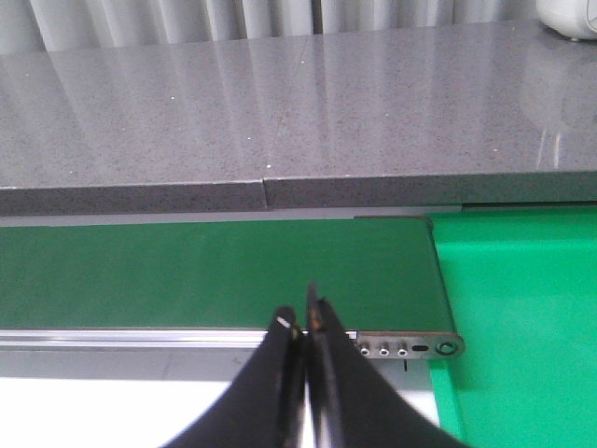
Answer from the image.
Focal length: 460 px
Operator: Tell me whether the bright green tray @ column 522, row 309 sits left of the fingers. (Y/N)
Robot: N
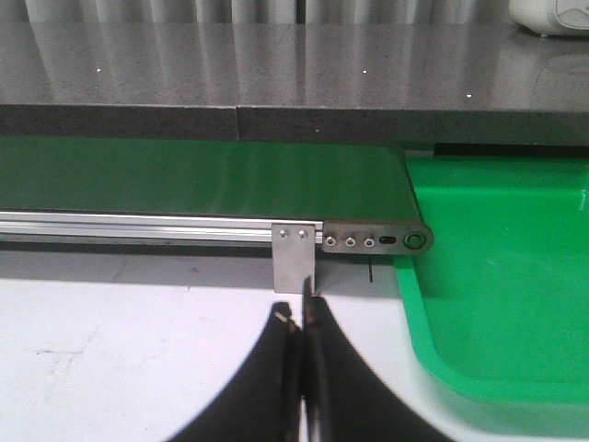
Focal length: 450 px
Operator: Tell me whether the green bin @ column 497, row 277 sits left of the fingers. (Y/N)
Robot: N
